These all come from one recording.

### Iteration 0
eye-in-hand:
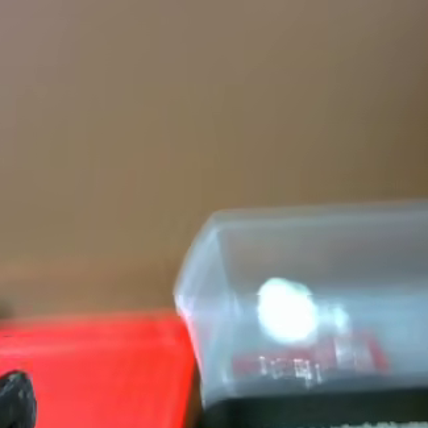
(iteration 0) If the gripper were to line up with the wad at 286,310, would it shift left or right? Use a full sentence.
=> In the photo, the wad at 286,310 is found to the right of the gripper.

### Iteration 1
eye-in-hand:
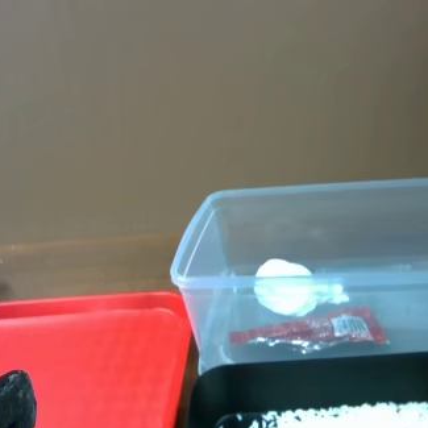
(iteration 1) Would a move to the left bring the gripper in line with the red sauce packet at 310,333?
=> No
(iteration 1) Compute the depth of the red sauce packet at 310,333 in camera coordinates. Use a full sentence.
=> From the lens, the red sauce packet at 310,333 is about 30.9 centimeters away.
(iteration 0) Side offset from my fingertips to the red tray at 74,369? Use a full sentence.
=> With respect to the gripper tips, the lateral displacement of the red tray at 74,369 is 16.5 centimeters to the left.
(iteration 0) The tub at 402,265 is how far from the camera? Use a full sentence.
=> Seen from the camera, the tub at 402,265 lies at a depth of 45.9 centimeters.
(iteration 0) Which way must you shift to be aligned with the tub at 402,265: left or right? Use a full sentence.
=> The lateral correction needed for the tub at 402,265 is to the right.
